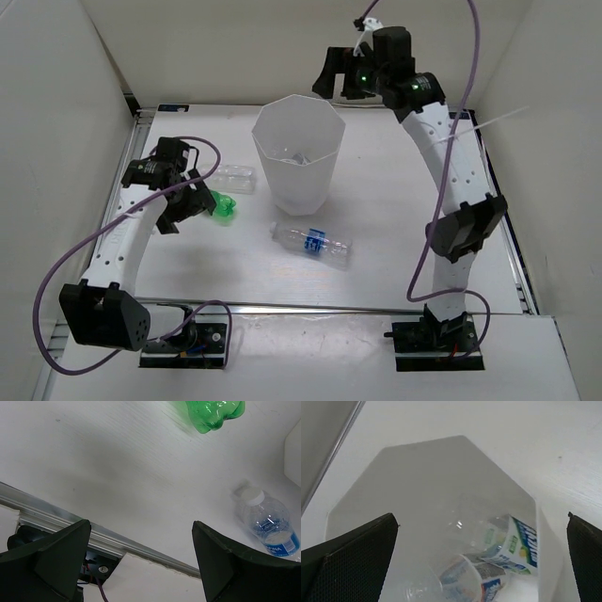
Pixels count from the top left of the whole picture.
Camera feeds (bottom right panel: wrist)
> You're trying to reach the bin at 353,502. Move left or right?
left
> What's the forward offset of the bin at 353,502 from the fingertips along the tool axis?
8.5 centimetres
